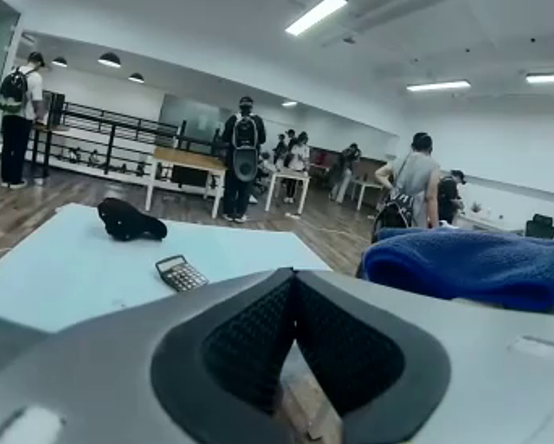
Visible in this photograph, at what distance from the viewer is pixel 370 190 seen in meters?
6.25

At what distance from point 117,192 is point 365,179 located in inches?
210.84

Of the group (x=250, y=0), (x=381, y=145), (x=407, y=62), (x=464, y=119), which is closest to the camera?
(x=250, y=0)

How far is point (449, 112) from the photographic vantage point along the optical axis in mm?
4176

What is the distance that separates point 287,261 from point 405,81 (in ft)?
16.93

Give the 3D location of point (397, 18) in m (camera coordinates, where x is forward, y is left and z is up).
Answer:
(2.303, -1.654, 2.668)

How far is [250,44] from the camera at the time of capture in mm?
3456

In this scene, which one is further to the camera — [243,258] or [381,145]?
[381,145]

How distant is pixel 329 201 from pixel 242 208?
10.618ft

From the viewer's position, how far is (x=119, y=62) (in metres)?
3.89

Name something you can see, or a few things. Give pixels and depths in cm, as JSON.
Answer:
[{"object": "calculator", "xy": [178, 273], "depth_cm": 76.6}]

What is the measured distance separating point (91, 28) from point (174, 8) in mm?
1362

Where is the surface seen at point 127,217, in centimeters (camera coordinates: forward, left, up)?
(83.7, 54.1, -0.8)

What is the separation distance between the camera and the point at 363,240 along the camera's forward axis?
3927 millimetres

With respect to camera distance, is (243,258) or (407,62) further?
(407,62)

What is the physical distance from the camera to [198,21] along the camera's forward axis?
2999 millimetres

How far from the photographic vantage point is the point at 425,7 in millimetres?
1853

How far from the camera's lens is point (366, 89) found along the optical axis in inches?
181.06
